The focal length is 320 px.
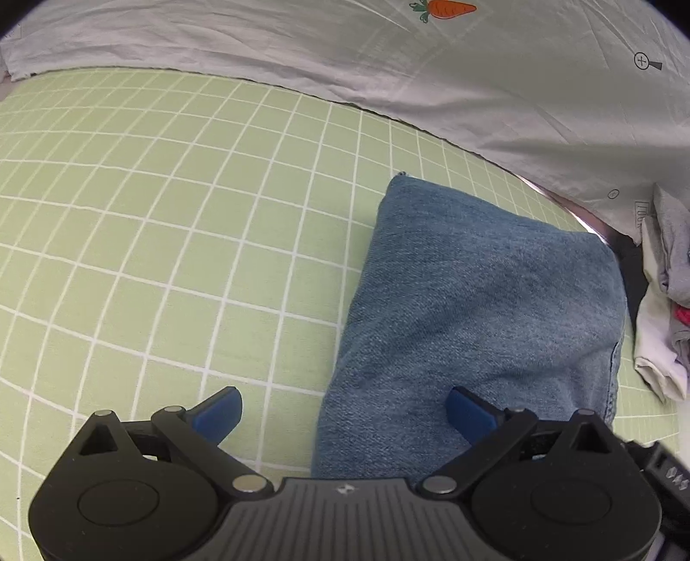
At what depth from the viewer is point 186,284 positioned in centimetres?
18.3

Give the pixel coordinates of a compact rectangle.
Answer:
(475, 311)

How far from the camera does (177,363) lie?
16.3cm

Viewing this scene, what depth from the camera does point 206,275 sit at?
0.621 ft

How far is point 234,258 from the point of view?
201 millimetres

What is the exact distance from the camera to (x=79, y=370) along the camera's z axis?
13.8 cm

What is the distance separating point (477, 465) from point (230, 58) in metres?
0.425

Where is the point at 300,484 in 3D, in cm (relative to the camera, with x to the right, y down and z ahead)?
(-0.8, 3.5, 6.2)

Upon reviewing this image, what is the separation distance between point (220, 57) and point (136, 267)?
0.943 ft

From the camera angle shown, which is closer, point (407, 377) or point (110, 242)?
point (407, 377)

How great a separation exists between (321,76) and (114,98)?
0.783ft

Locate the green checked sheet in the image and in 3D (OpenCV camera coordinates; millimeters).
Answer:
(173, 216), at (-116, -70, 196)

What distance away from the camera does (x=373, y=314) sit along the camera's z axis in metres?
0.158

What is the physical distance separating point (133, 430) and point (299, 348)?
0.395ft

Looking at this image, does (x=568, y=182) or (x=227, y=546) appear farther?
(x=568, y=182)

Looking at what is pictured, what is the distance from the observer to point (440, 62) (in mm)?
284

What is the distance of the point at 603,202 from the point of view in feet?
1.403

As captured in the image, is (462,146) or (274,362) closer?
(274,362)

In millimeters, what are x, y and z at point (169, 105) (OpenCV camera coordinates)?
(-171, -211, 240)
